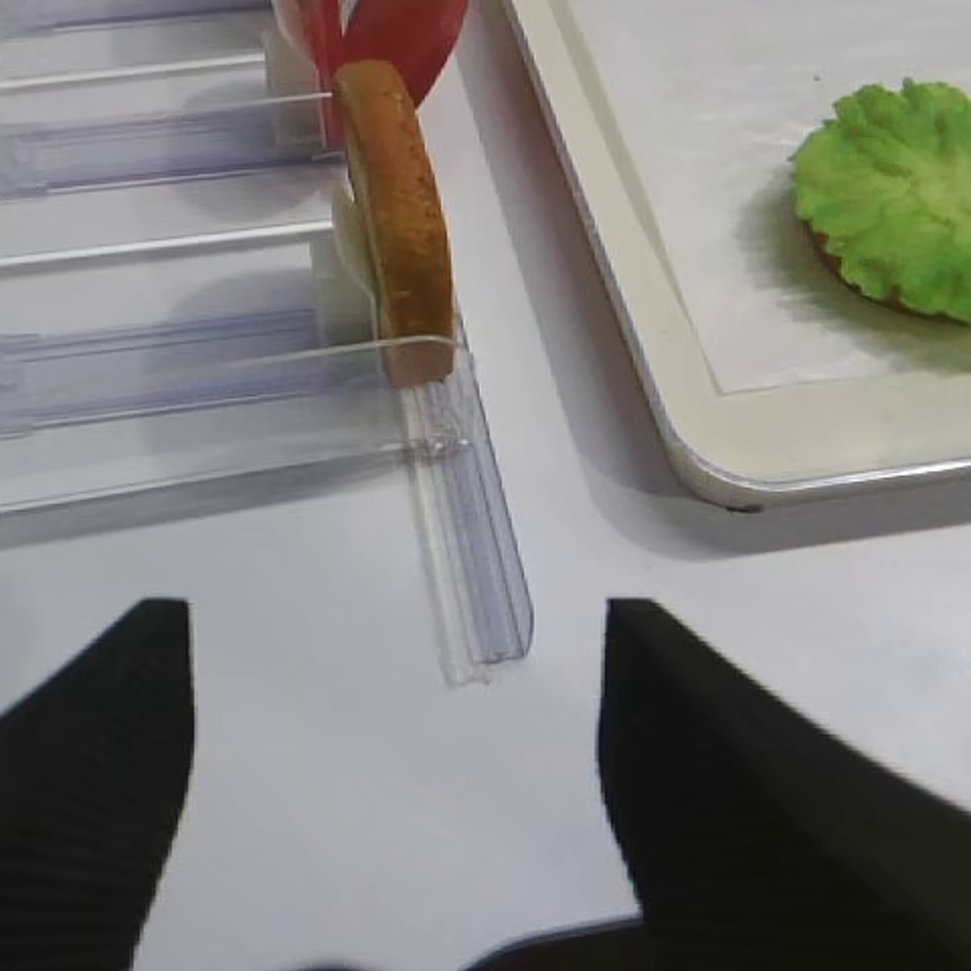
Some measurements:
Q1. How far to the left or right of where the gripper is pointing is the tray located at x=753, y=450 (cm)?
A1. 11.4 to the right

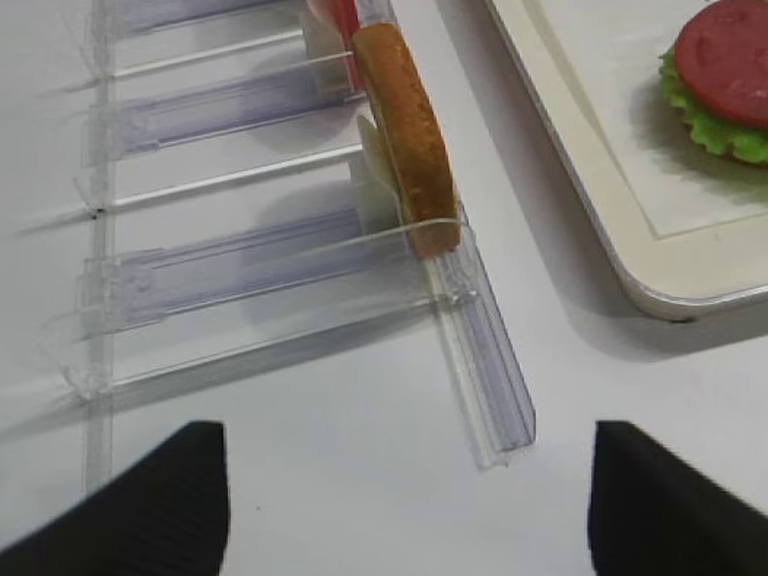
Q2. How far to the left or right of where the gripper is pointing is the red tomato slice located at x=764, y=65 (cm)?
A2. 17.5 to the right

